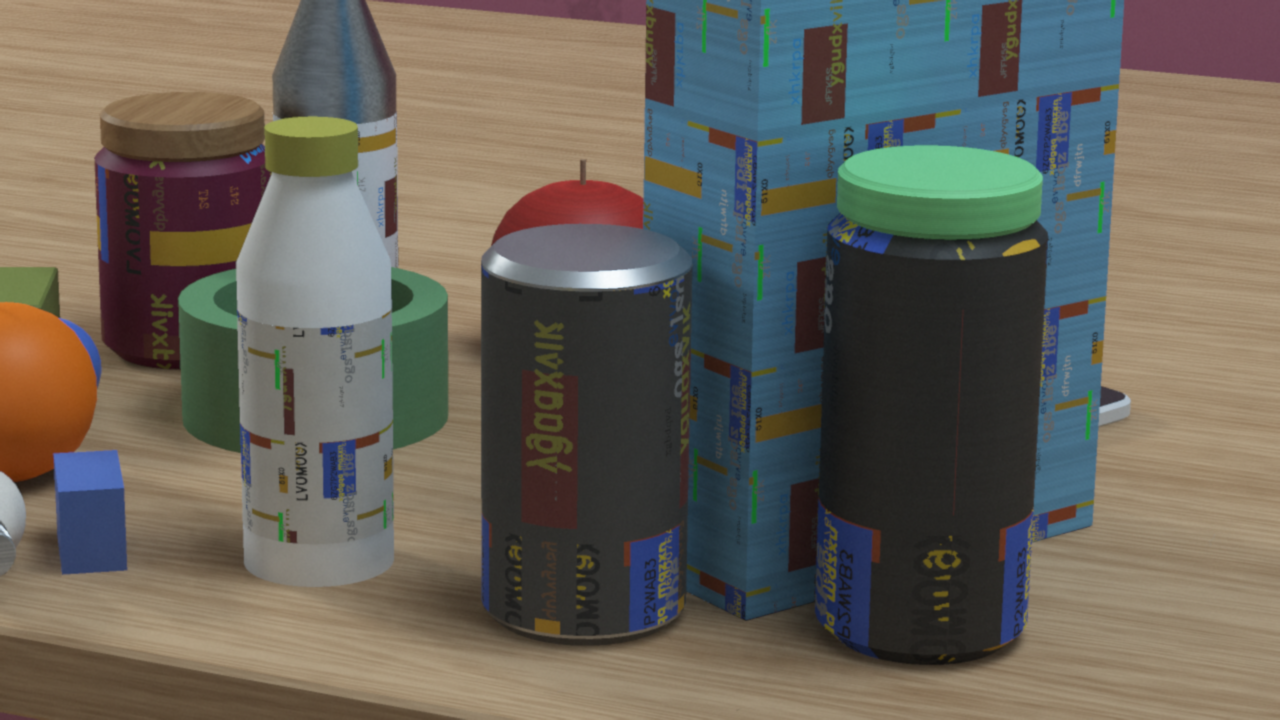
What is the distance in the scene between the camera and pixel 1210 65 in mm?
1817

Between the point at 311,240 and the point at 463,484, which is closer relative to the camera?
the point at 311,240

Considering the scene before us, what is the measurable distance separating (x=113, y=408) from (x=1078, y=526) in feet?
1.239

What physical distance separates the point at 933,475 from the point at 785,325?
0.237ft

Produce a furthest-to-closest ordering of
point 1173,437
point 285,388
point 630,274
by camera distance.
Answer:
point 1173,437 > point 285,388 > point 630,274

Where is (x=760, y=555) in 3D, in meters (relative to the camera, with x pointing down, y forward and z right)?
(0.063, 0.983, 0.039)

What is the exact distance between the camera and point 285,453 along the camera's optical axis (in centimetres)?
99.8

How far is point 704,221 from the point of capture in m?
0.968

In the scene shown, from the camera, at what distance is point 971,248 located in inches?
35.91

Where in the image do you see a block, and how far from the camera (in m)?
(90, 512), 1.014 m

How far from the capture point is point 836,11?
946 mm

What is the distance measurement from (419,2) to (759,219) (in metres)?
1.090

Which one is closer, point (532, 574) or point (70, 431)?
point (532, 574)

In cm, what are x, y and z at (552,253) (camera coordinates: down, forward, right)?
(-3.3, 94.9, -2.7)

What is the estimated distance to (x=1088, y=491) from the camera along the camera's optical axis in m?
1.069

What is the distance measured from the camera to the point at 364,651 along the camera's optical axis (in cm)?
95.9

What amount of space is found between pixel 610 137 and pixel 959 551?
0.738 m

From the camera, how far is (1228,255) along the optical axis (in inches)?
56.26
